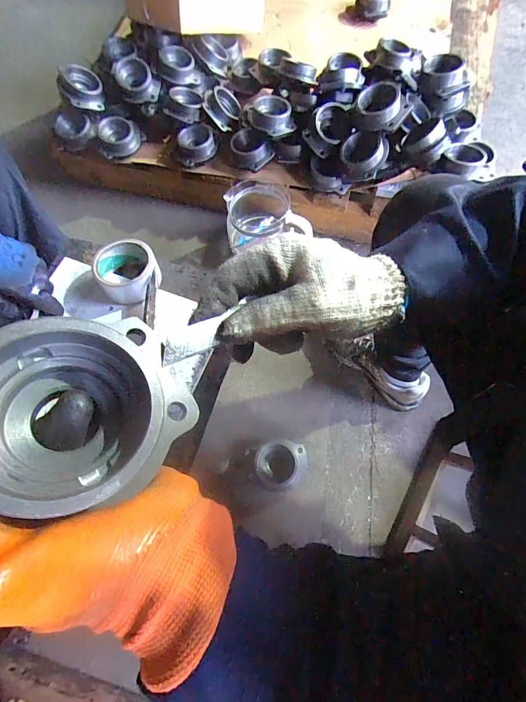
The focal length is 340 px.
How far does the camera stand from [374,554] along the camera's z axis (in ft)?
2.06

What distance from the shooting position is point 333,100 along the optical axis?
2.438 ft

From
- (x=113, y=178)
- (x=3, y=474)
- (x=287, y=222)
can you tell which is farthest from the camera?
(x=113, y=178)

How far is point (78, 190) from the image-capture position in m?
0.90

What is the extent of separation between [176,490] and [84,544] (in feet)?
0.15

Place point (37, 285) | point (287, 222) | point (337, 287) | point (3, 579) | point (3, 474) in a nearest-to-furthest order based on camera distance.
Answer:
1. point (3, 579)
2. point (3, 474)
3. point (337, 287)
4. point (37, 285)
5. point (287, 222)

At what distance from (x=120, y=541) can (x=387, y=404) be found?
68.0 centimetres

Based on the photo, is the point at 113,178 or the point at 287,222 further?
the point at 113,178

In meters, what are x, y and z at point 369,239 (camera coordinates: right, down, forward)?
(0.277, -0.290, 0.873)

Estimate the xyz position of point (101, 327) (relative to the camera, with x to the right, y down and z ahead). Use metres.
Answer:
(-0.078, -0.011, 0.162)

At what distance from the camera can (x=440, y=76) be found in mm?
727

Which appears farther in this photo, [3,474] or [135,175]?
[135,175]

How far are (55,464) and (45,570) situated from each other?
0.05 m

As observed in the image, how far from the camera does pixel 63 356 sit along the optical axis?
17.0 centimetres

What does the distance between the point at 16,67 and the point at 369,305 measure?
163.0 cm

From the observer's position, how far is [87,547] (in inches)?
5.15

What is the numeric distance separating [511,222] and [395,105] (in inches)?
23.25

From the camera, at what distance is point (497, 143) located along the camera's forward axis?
3.505ft

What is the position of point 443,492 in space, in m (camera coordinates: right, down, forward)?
(0.369, 0.290, 0.687)

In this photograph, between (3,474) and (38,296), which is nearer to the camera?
(3,474)

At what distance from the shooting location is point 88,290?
1.729 ft

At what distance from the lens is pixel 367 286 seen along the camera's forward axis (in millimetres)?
211

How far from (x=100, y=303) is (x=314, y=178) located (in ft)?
1.82
